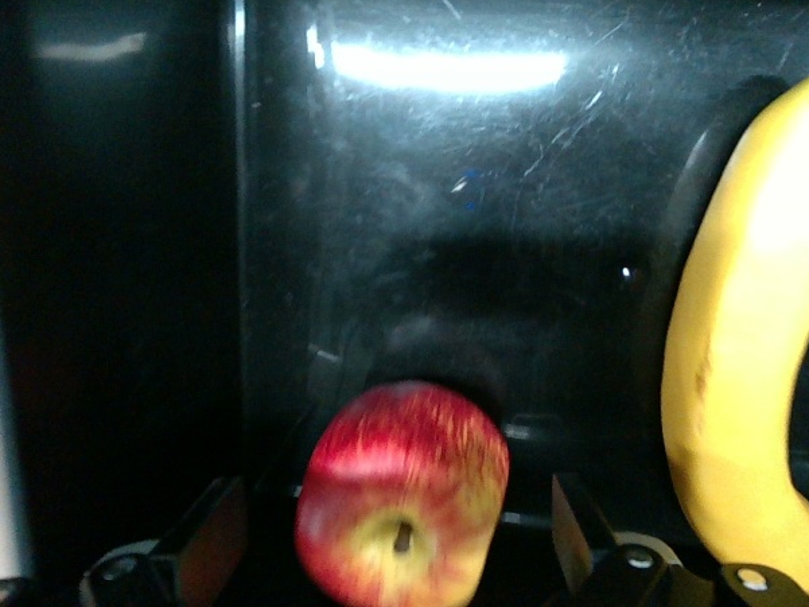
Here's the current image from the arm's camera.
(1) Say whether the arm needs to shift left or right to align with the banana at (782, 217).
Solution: right
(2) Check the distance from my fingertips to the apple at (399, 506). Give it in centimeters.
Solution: 1.2 centimeters
